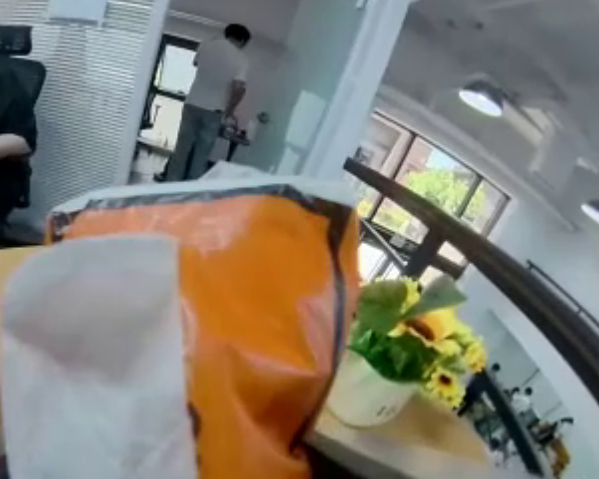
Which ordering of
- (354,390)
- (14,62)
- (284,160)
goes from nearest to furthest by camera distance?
(354,390) → (14,62) → (284,160)

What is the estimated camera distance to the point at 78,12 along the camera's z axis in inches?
39.55

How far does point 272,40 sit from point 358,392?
3599 mm

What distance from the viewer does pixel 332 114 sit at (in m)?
1.435

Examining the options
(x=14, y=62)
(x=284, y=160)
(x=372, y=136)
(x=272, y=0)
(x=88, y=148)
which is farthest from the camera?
(x=372, y=136)

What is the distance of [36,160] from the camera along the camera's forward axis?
1.218 m

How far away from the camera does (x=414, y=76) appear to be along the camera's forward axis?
382.3cm

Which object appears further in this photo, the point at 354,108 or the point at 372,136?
the point at 372,136

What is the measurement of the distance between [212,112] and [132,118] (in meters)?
1.340

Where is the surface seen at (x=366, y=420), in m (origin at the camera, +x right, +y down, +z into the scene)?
(0.092, 0.209, 0.339)

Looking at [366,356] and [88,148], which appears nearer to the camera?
[366,356]

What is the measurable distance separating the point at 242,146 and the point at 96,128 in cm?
213.0

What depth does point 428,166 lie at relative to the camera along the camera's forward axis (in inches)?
197.02

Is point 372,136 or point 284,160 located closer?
point 284,160

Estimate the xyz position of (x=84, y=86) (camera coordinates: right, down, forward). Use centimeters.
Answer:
(-97.0, -80.1, 115.3)

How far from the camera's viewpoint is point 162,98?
10.428 feet

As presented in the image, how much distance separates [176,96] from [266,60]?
1097 mm

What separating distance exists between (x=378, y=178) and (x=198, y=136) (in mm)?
1838

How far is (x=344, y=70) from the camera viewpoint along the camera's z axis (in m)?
1.378

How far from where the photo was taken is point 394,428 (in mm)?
376

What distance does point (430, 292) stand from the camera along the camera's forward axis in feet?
0.933

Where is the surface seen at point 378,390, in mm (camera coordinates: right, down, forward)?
(96, 163, 328)

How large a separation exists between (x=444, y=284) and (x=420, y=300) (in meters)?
0.027
